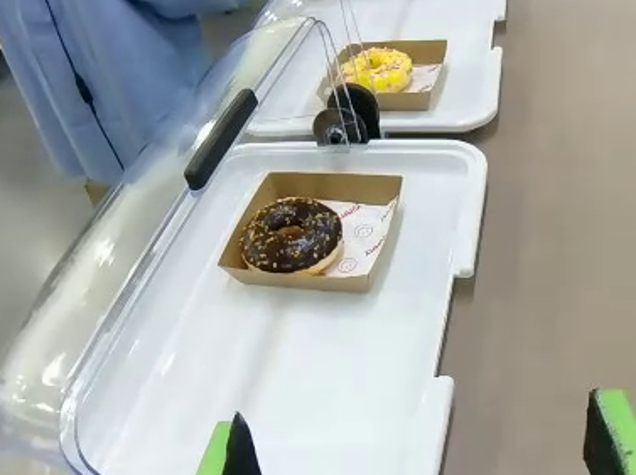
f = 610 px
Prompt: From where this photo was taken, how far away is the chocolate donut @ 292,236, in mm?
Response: about 534 mm

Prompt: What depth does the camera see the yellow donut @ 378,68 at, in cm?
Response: about 73.0 cm

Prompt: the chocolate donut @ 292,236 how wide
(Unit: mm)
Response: about 89 mm

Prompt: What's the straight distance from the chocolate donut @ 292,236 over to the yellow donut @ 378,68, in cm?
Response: about 29.7 cm

